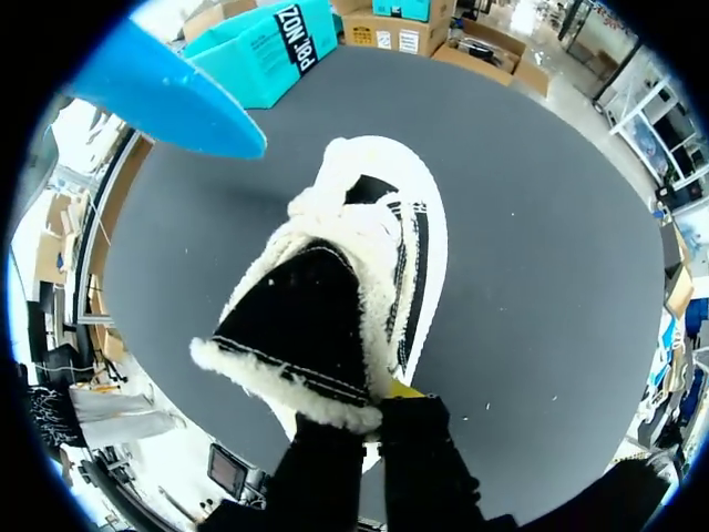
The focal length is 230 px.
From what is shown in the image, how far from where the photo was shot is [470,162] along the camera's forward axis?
224 millimetres

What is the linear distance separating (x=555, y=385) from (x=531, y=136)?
0.332m

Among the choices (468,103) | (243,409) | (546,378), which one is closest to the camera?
(546,378)

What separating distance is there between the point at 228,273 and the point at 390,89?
328mm

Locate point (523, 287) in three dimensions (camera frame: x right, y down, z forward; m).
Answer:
(0.160, 0.005, 0.204)

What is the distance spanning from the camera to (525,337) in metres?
0.198

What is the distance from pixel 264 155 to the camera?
0.806ft

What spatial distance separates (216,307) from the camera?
0.228 meters

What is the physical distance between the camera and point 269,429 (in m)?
0.208

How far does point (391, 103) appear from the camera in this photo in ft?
0.795

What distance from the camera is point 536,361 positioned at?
19.3 cm

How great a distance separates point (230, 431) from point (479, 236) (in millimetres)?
369

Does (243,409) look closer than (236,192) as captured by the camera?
Yes

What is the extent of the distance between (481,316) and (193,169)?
449mm

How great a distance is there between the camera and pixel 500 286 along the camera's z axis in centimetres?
20.7

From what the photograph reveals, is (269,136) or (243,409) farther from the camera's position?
(269,136)

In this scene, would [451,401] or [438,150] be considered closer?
[451,401]

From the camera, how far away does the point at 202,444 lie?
0.625 m

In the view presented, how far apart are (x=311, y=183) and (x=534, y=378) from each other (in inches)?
12.86

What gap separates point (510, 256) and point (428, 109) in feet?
0.707

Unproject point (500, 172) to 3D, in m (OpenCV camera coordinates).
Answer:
(0.154, -0.131, 0.220)

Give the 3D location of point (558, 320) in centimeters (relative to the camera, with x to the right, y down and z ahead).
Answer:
(21.4, 4.2, 19.6)

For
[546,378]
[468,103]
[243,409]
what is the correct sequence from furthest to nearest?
[468,103]
[243,409]
[546,378]
